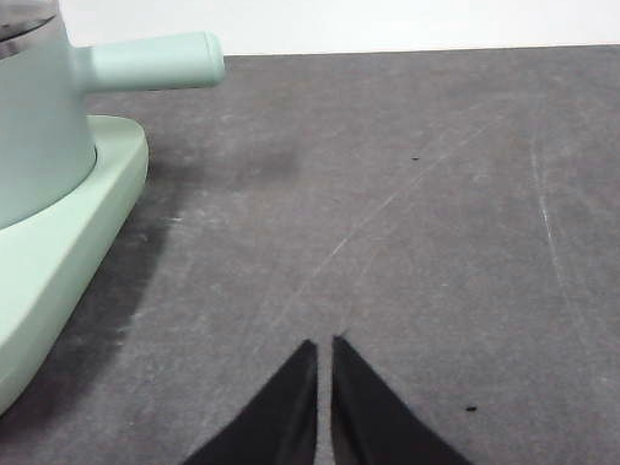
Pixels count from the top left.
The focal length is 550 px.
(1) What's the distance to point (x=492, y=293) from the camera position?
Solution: Roughly 313 mm.
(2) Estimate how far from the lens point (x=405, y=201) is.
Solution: Maybe 398 mm.
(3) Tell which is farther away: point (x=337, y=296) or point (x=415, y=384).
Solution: point (x=337, y=296)
